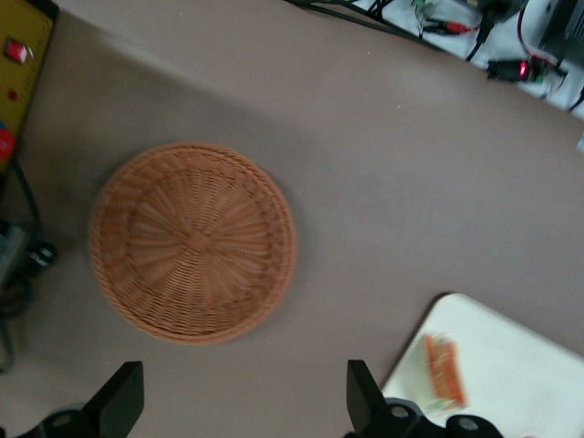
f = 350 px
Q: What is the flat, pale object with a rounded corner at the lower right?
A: It looks like a white board or tray.
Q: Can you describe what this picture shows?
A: A view from above shows a round wicker basket on a plain grey-brown surface, with a wrapped orange and white item on a white board, black gripper fingers at the bottom edge, and cables and electronics near the edges.
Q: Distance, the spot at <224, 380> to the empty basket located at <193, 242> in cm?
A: Close to 23.9 cm.
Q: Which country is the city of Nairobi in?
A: Nairobi is in Kenya.
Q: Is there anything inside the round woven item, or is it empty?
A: It is empty.
